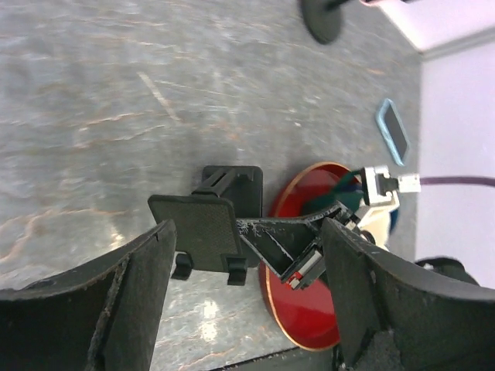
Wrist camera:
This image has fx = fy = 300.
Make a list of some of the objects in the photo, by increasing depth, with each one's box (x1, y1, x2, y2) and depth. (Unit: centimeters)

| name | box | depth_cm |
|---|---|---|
| black round base | [300, 0, 342, 45] | 52.2 |
| blue smartphone | [376, 98, 410, 166] | 68.7 |

